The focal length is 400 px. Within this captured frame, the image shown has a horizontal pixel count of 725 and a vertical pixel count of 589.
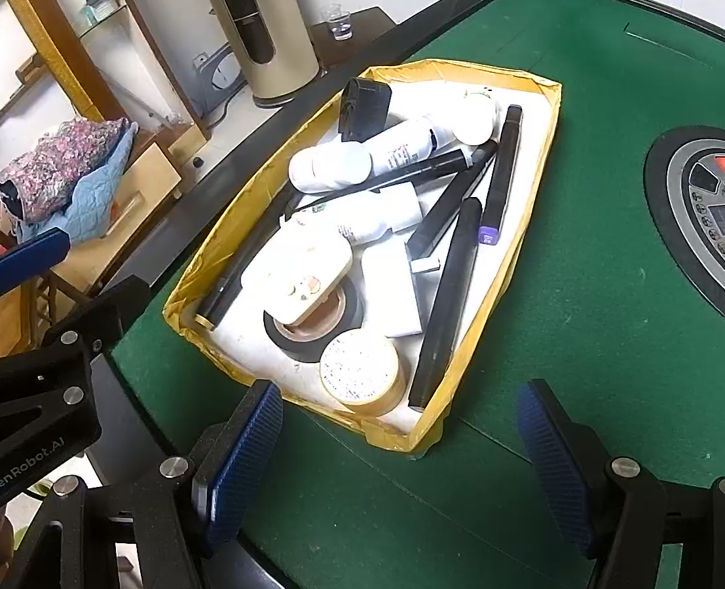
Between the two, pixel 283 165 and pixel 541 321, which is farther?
pixel 283 165

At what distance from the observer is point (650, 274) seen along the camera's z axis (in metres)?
0.218

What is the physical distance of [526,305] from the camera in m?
0.233

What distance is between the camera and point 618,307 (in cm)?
21.5

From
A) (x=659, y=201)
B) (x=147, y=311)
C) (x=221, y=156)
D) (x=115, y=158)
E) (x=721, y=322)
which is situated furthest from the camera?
(x=221, y=156)

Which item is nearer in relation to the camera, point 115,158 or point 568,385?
point 568,385

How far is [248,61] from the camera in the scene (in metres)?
1.568

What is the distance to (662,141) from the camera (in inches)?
10.46

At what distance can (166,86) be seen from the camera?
58.38 inches

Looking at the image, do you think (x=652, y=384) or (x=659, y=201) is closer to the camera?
(x=652, y=384)

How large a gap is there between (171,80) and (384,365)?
180.9cm

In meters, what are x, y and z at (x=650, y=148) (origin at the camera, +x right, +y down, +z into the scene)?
(0.247, -0.127, 0.267)

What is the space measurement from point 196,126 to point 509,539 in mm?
1967

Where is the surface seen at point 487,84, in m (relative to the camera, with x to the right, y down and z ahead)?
(0.103, -0.178, 0.296)

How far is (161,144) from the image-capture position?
1328 mm

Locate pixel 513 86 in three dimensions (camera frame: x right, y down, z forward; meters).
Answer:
(0.122, -0.172, 0.284)

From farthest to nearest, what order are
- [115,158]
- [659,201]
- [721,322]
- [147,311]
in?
[115,158], [147,311], [659,201], [721,322]

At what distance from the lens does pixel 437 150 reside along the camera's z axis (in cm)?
29.5

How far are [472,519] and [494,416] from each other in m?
0.059

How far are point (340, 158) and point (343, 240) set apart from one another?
0.072 meters

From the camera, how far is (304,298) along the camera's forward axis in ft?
0.747

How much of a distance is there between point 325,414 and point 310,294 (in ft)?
0.244

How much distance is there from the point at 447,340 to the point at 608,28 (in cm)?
49.0
